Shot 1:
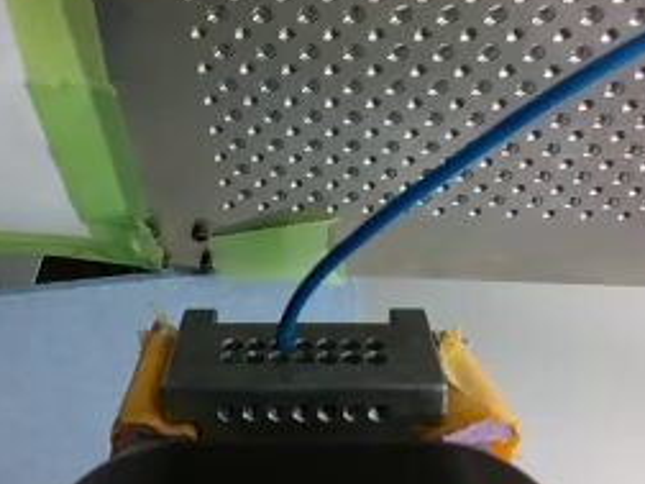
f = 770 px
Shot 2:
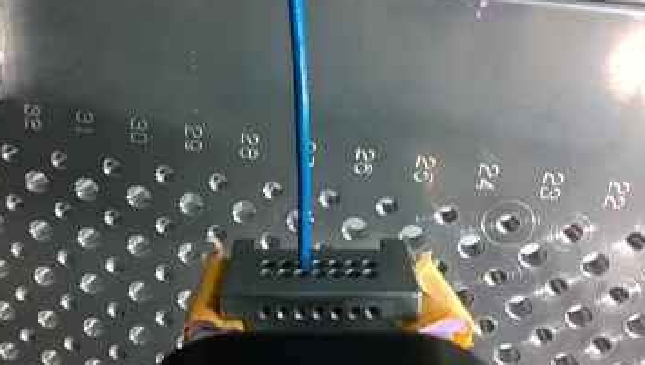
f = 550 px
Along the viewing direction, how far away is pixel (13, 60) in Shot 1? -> Close to 365 millimeters.
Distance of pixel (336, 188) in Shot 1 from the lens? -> Looks like 428 millimeters.
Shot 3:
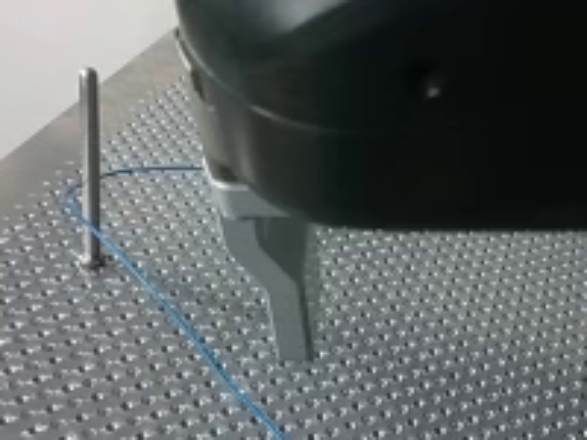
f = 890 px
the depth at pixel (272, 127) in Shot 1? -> The camera is 392 millimeters from pixel (272, 127) in Shot 1.
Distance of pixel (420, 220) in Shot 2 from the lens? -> Approximately 187 millimeters.
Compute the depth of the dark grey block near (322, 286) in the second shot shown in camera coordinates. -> About 109 millimeters from the camera.
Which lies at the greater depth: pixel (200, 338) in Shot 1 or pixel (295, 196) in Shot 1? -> That would be pixel (295, 196) in Shot 1.
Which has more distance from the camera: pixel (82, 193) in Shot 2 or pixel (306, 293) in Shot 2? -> It would be pixel (82, 193) in Shot 2.
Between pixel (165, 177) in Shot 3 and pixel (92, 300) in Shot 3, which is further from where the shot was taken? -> Probably pixel (165, 177) in Shot 3.
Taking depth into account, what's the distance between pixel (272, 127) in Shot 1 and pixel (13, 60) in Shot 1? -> That's roughly 128 millimeters.
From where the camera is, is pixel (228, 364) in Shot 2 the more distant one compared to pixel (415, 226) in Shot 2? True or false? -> False.
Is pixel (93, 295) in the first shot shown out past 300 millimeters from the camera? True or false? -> True.
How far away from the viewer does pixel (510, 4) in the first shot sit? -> Roughly 330 millimeters.
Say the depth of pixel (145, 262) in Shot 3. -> About 716 millimeters.
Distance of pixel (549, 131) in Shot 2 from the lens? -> The depth is 172 millimeters.
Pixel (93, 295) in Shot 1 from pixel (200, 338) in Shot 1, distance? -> That's roughly 395 millimeters.
